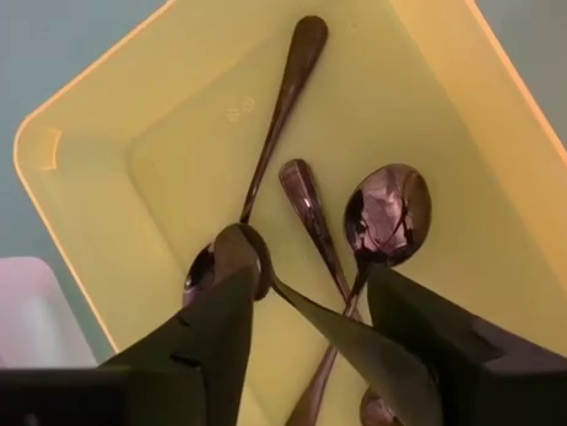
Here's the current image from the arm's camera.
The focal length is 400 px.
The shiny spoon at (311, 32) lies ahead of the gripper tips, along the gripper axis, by 0.122 m.
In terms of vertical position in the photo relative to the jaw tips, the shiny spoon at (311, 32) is further up.
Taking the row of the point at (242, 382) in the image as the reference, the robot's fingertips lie above it.
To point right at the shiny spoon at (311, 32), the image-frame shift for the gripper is up.
